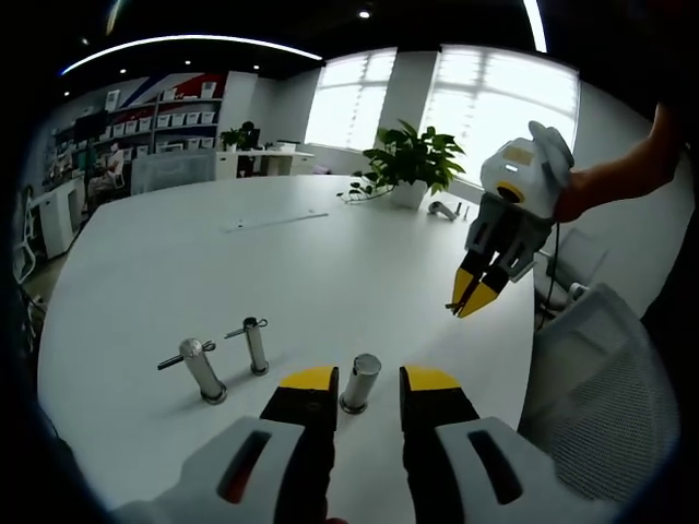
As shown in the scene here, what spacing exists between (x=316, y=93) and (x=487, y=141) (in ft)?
10.649

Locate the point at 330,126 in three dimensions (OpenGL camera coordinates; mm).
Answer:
(-590, 2390, -3375)

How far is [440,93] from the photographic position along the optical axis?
6.909ft

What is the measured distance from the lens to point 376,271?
0.407 meters

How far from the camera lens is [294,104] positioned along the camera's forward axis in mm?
3783

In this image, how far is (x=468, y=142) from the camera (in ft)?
6.969

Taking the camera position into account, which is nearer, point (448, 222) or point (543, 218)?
point (543, 218)

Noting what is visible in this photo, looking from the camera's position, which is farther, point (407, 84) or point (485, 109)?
point (407, 84)

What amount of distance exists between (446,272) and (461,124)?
248.9 centimetres

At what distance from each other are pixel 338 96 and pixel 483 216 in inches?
160.87

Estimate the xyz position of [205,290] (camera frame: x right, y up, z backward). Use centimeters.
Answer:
(-21.6, -3.3, -25.8)

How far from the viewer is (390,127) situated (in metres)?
2.624

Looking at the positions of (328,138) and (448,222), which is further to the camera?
(328,138)

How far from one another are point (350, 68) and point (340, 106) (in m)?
0.783

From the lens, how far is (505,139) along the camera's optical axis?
6.076ft

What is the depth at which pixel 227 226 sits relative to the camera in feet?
1.453

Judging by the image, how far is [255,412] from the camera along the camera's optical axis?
14.9 cm

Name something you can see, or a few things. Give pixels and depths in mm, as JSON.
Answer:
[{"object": "bare metal pin", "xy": [359, 382], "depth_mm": 153}]
